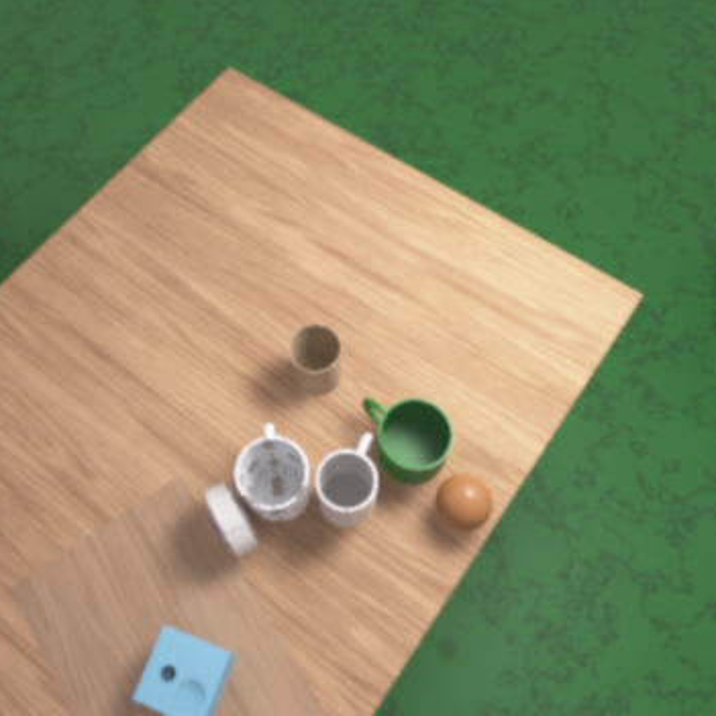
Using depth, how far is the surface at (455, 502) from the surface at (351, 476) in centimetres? ~14 cm
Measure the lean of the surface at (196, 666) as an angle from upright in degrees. ~90°
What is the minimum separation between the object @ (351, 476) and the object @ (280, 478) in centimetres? ~1 cm
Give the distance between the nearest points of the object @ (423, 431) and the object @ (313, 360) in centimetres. ~5 cm
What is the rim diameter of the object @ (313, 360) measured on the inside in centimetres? ~6 cm
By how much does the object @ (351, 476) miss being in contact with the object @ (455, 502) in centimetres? ~7 cm
